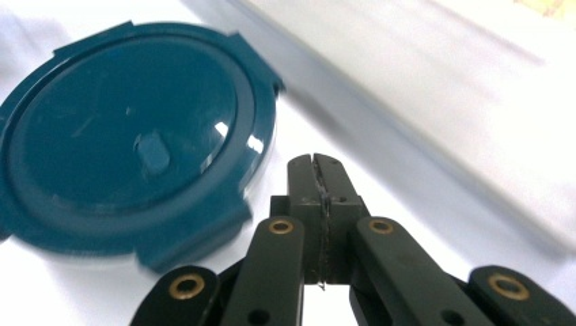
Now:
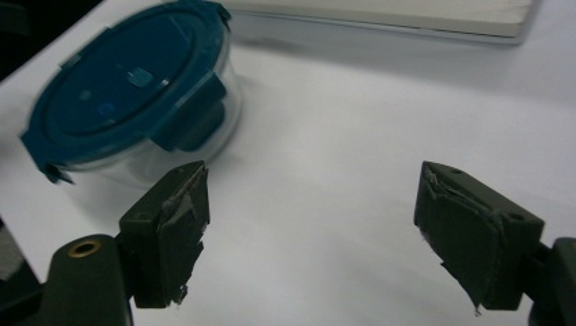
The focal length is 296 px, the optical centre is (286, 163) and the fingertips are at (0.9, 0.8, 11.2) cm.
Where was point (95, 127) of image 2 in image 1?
[77, 203]
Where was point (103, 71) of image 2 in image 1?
[107, 104]
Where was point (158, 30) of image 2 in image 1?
[192, 72]
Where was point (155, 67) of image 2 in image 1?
[176, 144]
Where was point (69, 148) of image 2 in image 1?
[33, 217]
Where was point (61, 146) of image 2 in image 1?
[22, 203]
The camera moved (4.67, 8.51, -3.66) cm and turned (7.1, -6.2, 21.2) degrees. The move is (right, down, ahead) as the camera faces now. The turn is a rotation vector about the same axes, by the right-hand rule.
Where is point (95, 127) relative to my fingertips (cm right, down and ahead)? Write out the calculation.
Match in image 1: (77, 203)
Lens distortion: small
Without the rotation = (77, 203) rotated by (-7.1, 6.2, -21.2) degrees = (148, 303)
Shift in y = 303 − 127 = 176 px
Pixels from centre = 303 − 163 = 140 px
Depth = (focal length × move down − pixels from centre × move ahead) ÷ shift = (296 × 8.51 − 140 × (-3.66)) ÷ 176 = (2518.96 − (-512.4)) ÷ 176 = 3031.36 ÷ 176 = 17.2 cm
Right of the camera = (x − centre x) × depth ÷ focal length = (95 − 286) × 17.2 ÷ 296 = -11.1 cm
Down from the camera = (y − centre y) × depth ÷ focal length = (127 − 163) × 17.2 ÷ 296 = -2.1 cm
From the fingertips = (right, down, depth) − fingertips = (-11.1, -2.1, 17.2) − (0.9, 0.8, 11.2) = (-12.0, -2.9, 6.0) cm
Between the fingers? no
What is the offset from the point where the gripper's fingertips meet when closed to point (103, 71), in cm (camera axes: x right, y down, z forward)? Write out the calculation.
Match in image 1: (107, 104)
Lens distortion: small
Without the rotation = (107, 104) rotated by (-7.1, 6.2, -21.2) degrees = (146, 201)
Shift in y = 201 − 71 = 130 px
Pixels from centre = 201 − 163 = 38 px
Depth = (focal length × move down − pixels from centre × move ahead) ÷ shift = (296 × 8.51 − 38 × (-3.66)) ÷ 130 = (2518.96 − (-139.08)) ÷ 130 = 2658.04 ÷ 130 = 20.4 cm
Right of the camera ≈ -12.7 cm
Down from the camera ≈ -6.5 cm
From the fingertips = (right, down, depth) − fingertips = (-12.7, -6.5, 20.4) − (0.9, 0.8, 11.2) = (-13.6, -7.3, 9.2) cm
Between the fingers? no
